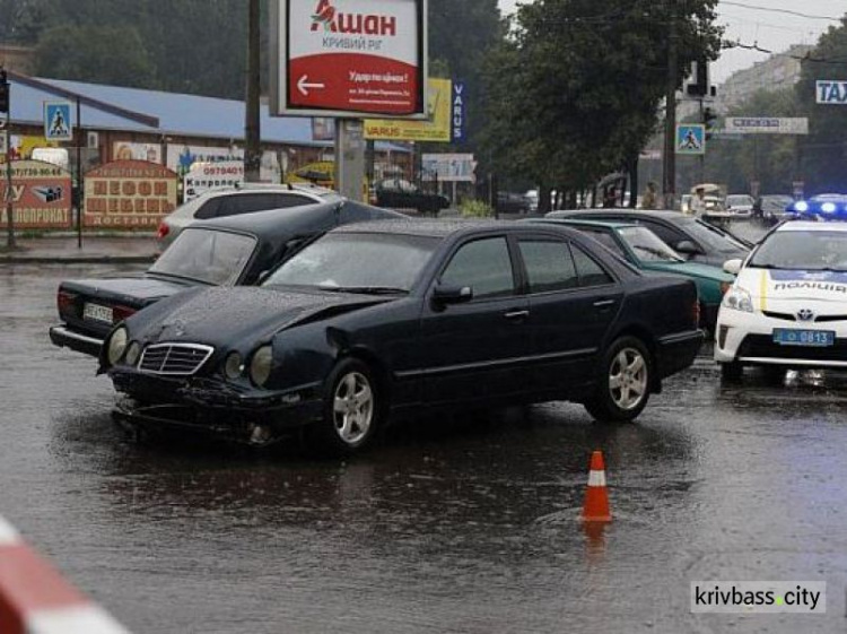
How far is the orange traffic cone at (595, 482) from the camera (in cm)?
717.6
